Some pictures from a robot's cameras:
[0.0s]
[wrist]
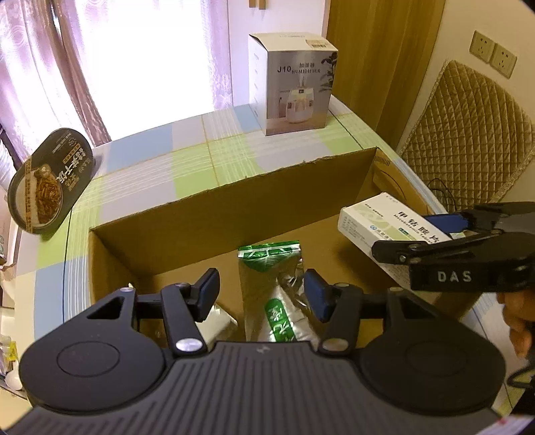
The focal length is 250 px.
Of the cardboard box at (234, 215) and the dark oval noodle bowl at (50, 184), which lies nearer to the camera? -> The cardboard box is closer to the camera.
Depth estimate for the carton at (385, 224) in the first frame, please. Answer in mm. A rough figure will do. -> Roughly 203 mm from the viewpoint.
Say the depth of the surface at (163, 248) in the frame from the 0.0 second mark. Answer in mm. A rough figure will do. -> I'd say 267 mm.
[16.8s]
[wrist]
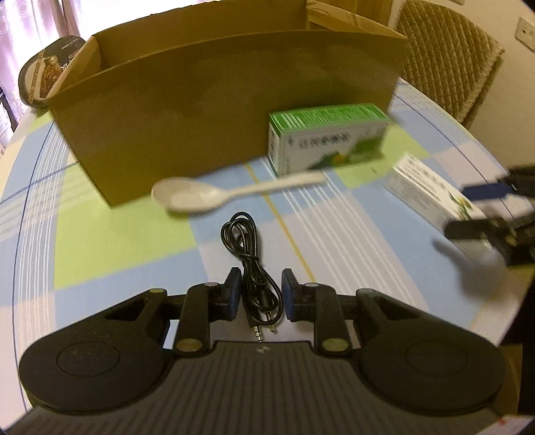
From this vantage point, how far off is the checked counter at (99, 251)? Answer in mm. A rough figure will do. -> 186 mm from the camera.
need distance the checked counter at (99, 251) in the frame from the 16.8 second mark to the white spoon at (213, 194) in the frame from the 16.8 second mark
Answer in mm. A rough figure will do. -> Close to 117 mm.
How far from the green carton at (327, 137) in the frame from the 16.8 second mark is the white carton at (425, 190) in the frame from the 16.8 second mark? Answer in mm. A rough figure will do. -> They're about 102 mm apart.
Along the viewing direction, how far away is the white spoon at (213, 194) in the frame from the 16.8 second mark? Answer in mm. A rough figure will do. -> The white spoon at (213, 194) in the frame from the 16.8 second mark sits about 218 mm away.
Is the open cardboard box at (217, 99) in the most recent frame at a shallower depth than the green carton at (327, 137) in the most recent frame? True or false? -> true
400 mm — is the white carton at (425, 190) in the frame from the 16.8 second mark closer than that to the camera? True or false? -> true
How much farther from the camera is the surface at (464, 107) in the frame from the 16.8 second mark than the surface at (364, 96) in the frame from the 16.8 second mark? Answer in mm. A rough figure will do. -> Depth difference is 332 mm.
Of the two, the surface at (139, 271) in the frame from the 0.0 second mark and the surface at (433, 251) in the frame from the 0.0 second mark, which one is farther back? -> The farther one is the surface at (139, 271) in the frame from the 0.0 second mark.
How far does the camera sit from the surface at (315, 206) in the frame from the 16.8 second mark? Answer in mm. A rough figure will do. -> Somewhere near 216 mm.
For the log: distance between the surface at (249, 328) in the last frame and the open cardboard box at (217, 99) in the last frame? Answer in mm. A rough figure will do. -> 166 mm or so.
